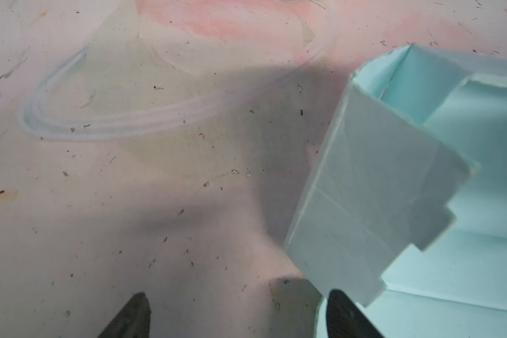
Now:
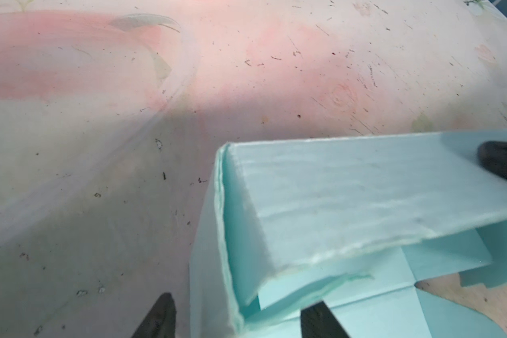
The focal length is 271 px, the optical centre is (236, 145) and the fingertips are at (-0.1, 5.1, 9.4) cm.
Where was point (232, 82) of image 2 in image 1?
[367, 55]
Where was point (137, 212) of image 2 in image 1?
[278, 132]
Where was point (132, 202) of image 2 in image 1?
[275, 123]
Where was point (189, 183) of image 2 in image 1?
[320, 123]
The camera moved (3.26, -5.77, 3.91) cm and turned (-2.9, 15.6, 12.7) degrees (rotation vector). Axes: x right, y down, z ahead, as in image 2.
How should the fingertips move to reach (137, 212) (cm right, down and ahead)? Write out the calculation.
Same point in image 1: (278, 132)
Lens distortion: small
With the camera's turn undone = (278, 132) rotated by (2.9, -15.6, -12.7) degrees = (199, 118)
Shift in y = 118 − 212 = -94 px
Pixels from centre = 118 − 145 = -27 px
Depth = (focal length × move down − pixels from centre × move ahead) / shift = (271 × (-5.77) − (-27) × 3.91) / (-94) = (-1563.67 − (-105.57)) / (-94) = -1458.1 / (-94) = 15.5 cm
Right of the camera ≈ -5.6 cm
Down from the camera ≈ 3.5 cm
Offset = (right, down, depth) − fingertips = (-5.6, 3.5, 15.5) − (-0.1, 5.1, 9.4) = (-5.5, -1.6, 6.1) cm
Would the fingertips close on that exact spot? no
